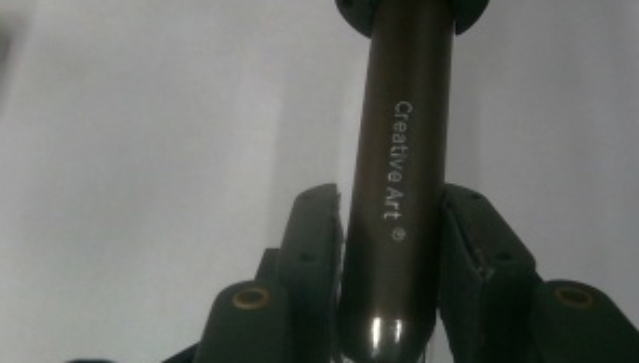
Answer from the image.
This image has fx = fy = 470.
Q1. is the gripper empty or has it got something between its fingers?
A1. it has a dark, shiny tube between its fingers.

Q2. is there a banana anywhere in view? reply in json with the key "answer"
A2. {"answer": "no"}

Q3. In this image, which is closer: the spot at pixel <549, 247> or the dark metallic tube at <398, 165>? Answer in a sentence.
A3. Comparing how far the spot at pixel <549, 247> and the dark metallic tube at <398, 165> are from the camera, the nearer is the dark metallic tube at <398, 165>.

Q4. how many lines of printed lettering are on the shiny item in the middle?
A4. there's one line of lettering on it.

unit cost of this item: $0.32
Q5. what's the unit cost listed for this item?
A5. the unit cost is $0.32.

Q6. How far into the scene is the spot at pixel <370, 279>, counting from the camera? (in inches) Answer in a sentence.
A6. The distance from the camera to the spot at pixel <370, 279> is 3.2 inches.

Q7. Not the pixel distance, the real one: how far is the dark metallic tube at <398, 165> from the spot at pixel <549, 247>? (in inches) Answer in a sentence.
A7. The actual distance between the dark metallic tube at <398, 165> and the spot at pixel <549, 247> is close to 3.2 inches.

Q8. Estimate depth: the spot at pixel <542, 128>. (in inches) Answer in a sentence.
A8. From where the picture was taken, the spot at pixel <542, 128> is about 6.0 inches away.

